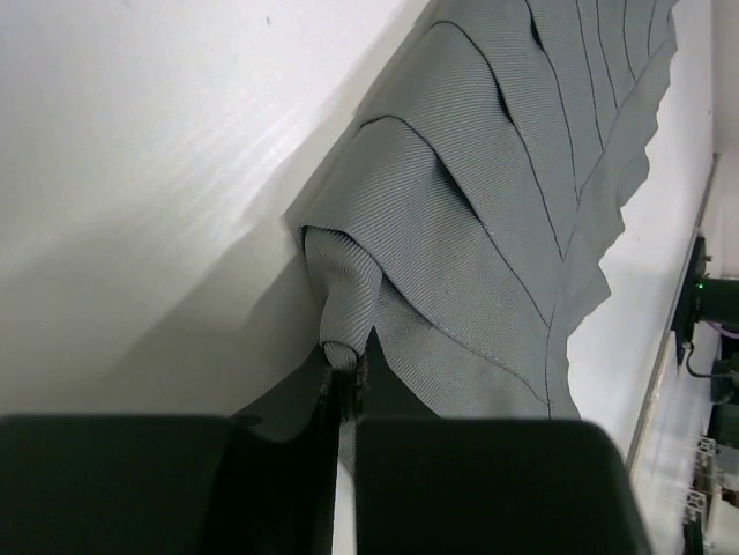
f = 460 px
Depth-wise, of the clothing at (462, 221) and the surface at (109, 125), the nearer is the surface at (109, 125).
